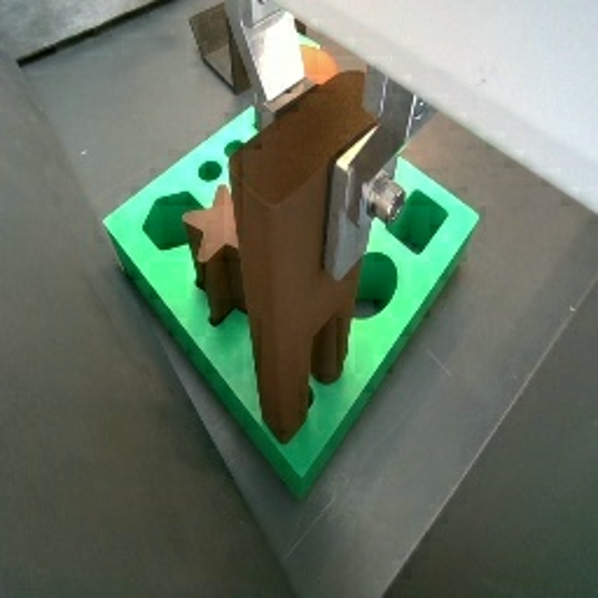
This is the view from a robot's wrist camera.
Q: Please tell me the depth of the point at (19, 400) as seen from the camera. I need it in cm. Tell me briefly.
A: Somewhere near 19.1 centimetres.
Q: How much distance lies between the point at (57, 40) and the point at (288, 538), point to point? I need it in cm. Tell me briefly.
A: Roughly 57.7 centimetres in a straight line.
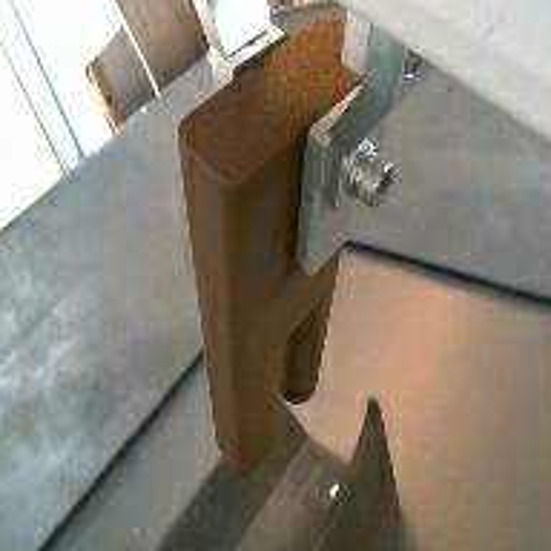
Q: Please tell me the depth of the point at (78, 4) as seen from the camera. I need it in cm. Tell me briefly.
A: Somewhere near 50.2 centimetres.
Q: How much distance lies between the point at (78, 4) and the point at (35, 368), point to point? I need it in cm. Tell me briefly.
A: Roughly 31.1 centimetres in a straight line.
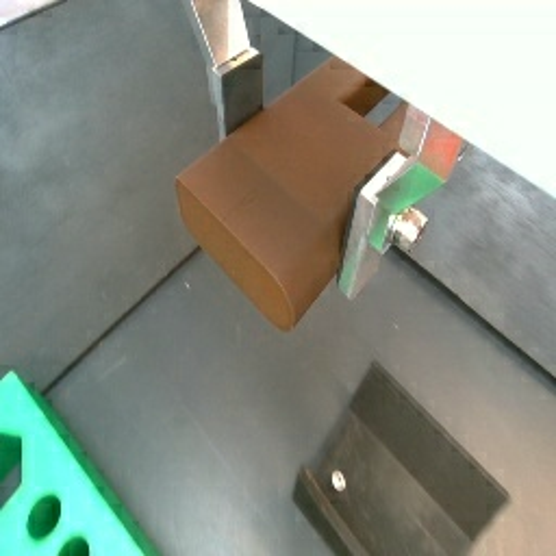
Q: Please tell me the depth of the point at (298, 494) as seen from the camera. I need it in cm. Tell me briefly.
A: Somewhere near 25.1 centimetres.
Q: How much distance lies between the point at (402, 109) and the point at (298, 494), point to point? I need it in cm. Tell me briefly.
A: Roughly 20.5 centimetres in a straight line.
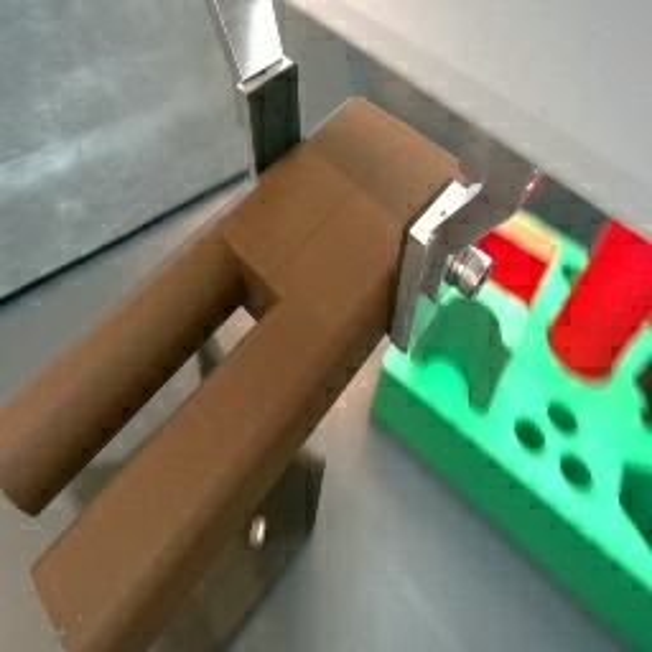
Q: Please tell me the depth of the point at (113, 243) as seen from the camera. I need it in cm. Tell me briefly.
A: Somewhere near 39.4 centimetres.
Q: How much distance lies between the point at (87, 396) and the point at (314, 179), point to point? I need it in cm. Tell me briefly.
A: Roughly 8.8 centimetres in a straight line.
